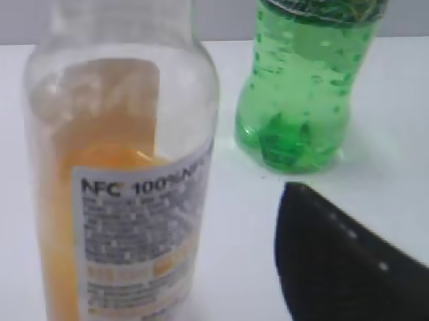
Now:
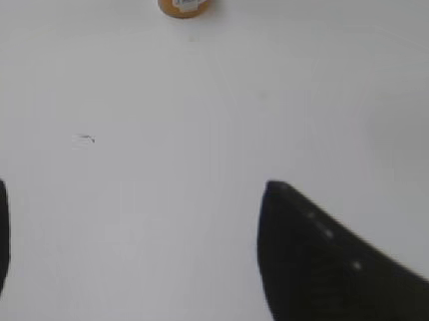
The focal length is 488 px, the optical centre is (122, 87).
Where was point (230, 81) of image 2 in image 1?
out of view
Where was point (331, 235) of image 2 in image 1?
on the gripper
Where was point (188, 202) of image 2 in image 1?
out of view
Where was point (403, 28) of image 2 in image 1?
out of view
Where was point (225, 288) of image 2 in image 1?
out of view
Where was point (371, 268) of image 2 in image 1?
on the gripper
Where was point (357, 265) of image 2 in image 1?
on the gripper
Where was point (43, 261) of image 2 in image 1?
out of view
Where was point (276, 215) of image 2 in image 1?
on the gripper
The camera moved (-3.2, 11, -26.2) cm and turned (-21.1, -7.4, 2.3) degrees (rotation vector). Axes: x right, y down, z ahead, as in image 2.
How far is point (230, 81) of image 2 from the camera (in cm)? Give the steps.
Same point in image 1: out of view, so can't triangulate
Depth ~ 42.0 cm
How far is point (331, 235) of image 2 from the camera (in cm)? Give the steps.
Same point in image 1: it moves with the camera, so can't triangulate
Depth ~ 9.0 cm
